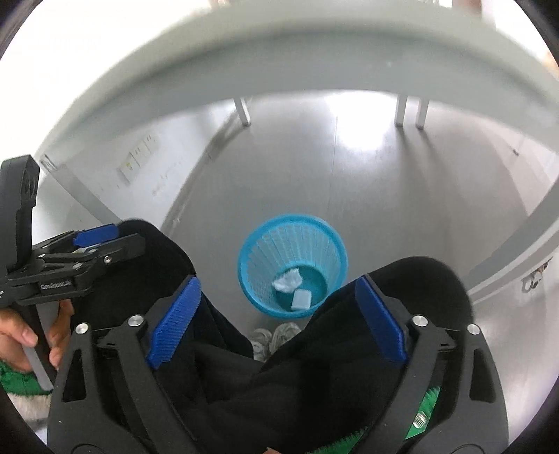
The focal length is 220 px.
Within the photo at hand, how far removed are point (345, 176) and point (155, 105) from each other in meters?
0.89

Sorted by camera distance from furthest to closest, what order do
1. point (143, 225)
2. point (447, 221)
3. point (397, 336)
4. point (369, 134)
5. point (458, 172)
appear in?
point (369, 134), point (458, 172), point (447, 221), point (143, 225), point (397, 336)

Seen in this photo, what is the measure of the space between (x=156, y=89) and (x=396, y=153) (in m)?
1.09

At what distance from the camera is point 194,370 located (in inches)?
8.60

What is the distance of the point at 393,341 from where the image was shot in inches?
2.48

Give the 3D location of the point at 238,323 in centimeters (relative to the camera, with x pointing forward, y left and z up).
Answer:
(64.5, 13.2, -33.8)

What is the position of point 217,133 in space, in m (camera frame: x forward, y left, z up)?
(1.210, 0.370, 0.540)

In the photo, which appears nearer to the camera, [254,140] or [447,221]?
[447,221]

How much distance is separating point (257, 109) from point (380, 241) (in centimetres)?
126.0

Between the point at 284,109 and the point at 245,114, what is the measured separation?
29.0 cm

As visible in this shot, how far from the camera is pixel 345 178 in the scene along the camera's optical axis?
895 mm

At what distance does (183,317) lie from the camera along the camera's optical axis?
0.09 meters

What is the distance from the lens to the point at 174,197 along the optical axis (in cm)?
93.1

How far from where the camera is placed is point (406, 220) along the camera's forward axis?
722mm

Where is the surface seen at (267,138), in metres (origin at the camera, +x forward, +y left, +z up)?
(1.170, 0.062, 0.476)

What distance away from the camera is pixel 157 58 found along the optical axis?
7.5 centimetres

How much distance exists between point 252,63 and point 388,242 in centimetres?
75.0

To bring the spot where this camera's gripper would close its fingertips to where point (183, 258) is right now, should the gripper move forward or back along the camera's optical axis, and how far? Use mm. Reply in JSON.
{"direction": "forward", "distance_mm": 216}

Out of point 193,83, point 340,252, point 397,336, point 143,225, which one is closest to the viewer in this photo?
point 397,336

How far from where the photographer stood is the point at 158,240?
0.32 metres

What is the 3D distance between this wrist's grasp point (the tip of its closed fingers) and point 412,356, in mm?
91

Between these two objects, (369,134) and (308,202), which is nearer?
(308,202)

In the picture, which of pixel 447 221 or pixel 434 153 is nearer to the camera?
pixel 447 221

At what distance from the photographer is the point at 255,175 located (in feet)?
3.33

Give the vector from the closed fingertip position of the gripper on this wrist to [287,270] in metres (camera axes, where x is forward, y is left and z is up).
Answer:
(0.593, -0.030, -0.130)

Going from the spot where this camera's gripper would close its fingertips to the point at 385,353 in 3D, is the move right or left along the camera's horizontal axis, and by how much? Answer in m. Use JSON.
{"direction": "right", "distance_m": 0.042}

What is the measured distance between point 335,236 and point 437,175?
744 millimetres
